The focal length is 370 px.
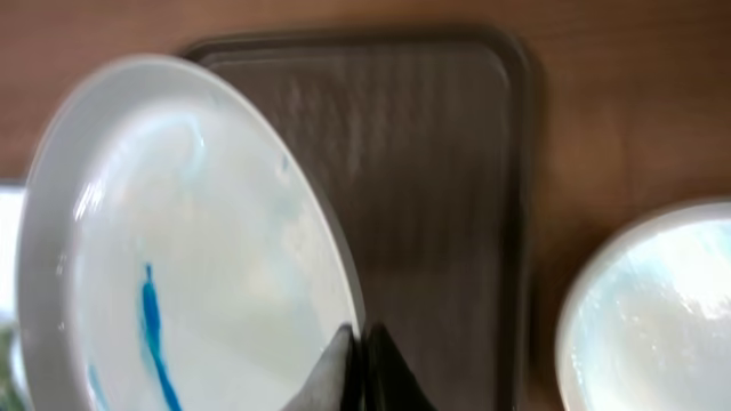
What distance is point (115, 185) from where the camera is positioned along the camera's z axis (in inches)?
6.42

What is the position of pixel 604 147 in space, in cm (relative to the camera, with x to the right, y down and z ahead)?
(16.3, -3.8, 24.7)

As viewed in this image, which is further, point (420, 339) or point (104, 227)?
point (420, 339)

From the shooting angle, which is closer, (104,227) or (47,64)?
(104,227)

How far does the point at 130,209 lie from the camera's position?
0.160 meters

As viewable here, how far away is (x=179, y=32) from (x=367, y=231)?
0.843ft

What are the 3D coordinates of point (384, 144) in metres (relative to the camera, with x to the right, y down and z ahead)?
(0.017, -0.045, 0.281)

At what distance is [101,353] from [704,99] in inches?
14.67

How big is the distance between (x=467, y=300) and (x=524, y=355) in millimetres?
49

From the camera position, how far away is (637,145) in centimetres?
24.2

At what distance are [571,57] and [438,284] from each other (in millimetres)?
186

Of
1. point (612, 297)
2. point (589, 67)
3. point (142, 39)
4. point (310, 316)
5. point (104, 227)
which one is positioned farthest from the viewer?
point (142, 39)

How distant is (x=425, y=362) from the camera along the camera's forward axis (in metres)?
0.255

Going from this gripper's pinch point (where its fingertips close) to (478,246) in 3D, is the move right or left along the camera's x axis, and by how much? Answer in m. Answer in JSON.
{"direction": "right", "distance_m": 0.080}

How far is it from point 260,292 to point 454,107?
0.662 feet

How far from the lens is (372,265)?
27.1cm

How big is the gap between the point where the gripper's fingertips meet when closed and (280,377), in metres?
0.053

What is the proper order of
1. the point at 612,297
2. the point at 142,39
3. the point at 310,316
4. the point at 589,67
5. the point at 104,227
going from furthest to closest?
1. the point at 142,39
2. the point at 589,67
3. the point at 612,297
4. the point at 104,227
5. the point at 310,316

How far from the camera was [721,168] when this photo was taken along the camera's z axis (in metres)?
0.230

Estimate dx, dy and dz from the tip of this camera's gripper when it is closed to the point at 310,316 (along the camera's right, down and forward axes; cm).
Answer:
(-1.7, 0.3, 3.1)

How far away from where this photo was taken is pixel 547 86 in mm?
260

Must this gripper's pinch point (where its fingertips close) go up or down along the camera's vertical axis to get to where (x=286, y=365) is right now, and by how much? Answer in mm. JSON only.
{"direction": "down", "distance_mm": 22}

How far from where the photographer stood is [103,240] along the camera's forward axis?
0.167m

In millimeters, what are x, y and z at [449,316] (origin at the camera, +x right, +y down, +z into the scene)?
(60, 78, 255)

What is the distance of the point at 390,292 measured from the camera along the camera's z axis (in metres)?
0.266

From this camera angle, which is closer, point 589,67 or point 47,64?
point 589,67

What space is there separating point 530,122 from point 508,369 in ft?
0.551
